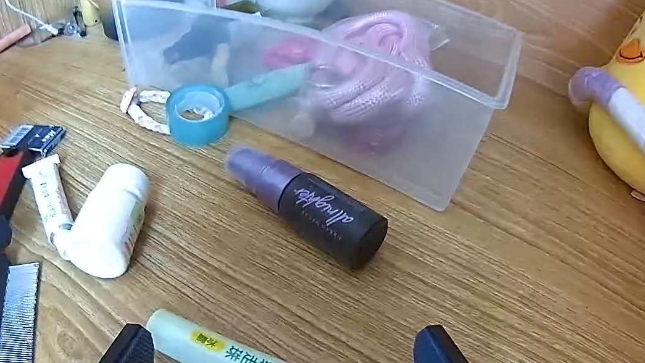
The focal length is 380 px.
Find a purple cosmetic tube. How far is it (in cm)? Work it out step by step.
Pixel: (335, 221)
Opposite edges: (289, 223), (318, 177)
Apparent size = sqrt((318 - 289)^2 + (223 - 177)^2) = 54 px
Real size ≈ 2.4 cm
Depth = focal length * real size / apparent size = 380 * 2.4 / 54 = 16.9 cm
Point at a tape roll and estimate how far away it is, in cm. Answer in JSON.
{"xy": [197, 110], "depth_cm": 22.7}
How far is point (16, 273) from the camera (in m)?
0.15
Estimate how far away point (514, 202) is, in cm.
19.9
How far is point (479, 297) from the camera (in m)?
0.16
